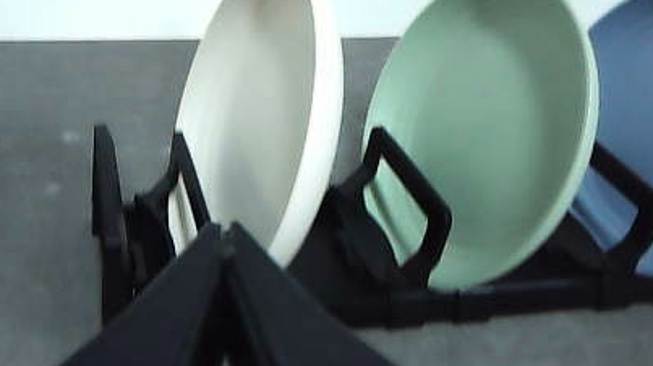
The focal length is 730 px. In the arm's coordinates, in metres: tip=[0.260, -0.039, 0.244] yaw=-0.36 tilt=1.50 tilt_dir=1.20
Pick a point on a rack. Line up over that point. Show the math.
Rack: pixel (345, 263)
Going straight down, the gripper lands: below the picture
Error right in the picture: about 0.099 m
Error up in the picture: about 0.286 m
Picture right, in the arm's axes = (cos(yaw), sin(yaw)) = (cos(-0.36), sin(-0.36)) = (0.936, -0.352)
Picture up, in the arm's axes = (-sin(yaw), cos(yaw)) = (0.352, 0.936)
Move = error right * picture right + error up * picture up = 0.099 * (0.936, -0.352) + 0.286 * (0.352, 0.936) = (0.193, 0.233) m
Goal = tip + move = (0.260, -0.039) + (0.193, 0.233) = (0.453, 0.194) m
Length of the move = sqrt(0.193^2 + 0.233^2) = 0.303 m
Lined up to begin with (within 0.02 m)? 0.303 >= 0.02, so no
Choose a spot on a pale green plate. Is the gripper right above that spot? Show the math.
Pale green plate: pixel (486, 96)
Going straight down, the gripper lands: below the picture
Error right in the picture: about 0.177 m
Error up in the picture: about 0.327 m
Picture right, in the arm's axes = (cos(yaw), sin(yaw)) = (cos(-0.36), sin(-0.36)) = (0.936, -0.352)
Picture up, in the arm's axes = (-sin(yaw), cos(yaw)) = (0.352, 0.936)
Move = error right * picture right + error up * picture up = 0.177 * (0.936, -0.352) + 0.327 * (0.352, 0.936) = (0.281, 0.244) m
Goal = tip + move = (0.260, -0.039) + (0.281, 0.244) = (0.541, 0.205) m
Length of the move = sqrt(0.281^2 + 0.244^2) = 0.372 m
Lined up (within 0.02 m)? 0.372 >= 0.02, so no
